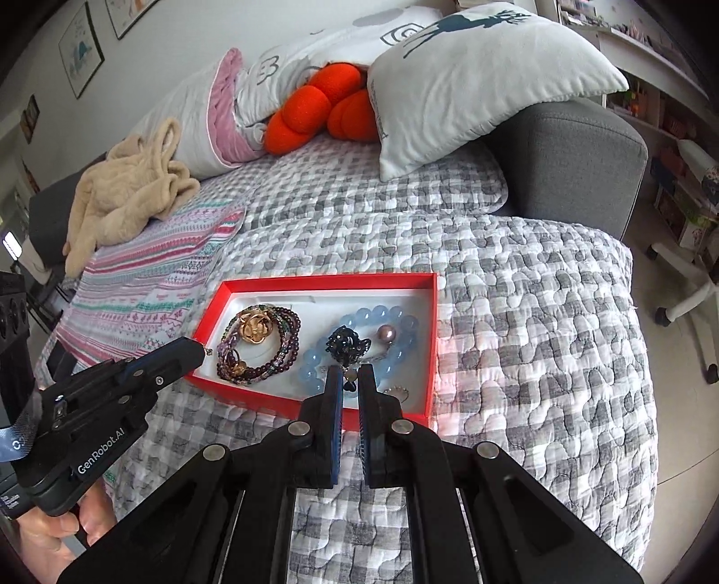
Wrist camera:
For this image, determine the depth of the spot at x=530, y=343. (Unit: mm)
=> Maybe 178 mm.
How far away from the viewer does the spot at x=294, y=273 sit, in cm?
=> 29.6 cm or so.
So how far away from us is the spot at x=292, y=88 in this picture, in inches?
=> About 23.5 in from the camera.
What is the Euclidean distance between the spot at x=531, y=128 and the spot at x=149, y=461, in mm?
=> It comes to 533 mm.
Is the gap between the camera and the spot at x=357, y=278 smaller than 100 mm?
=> No.
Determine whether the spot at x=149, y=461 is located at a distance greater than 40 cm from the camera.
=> No.
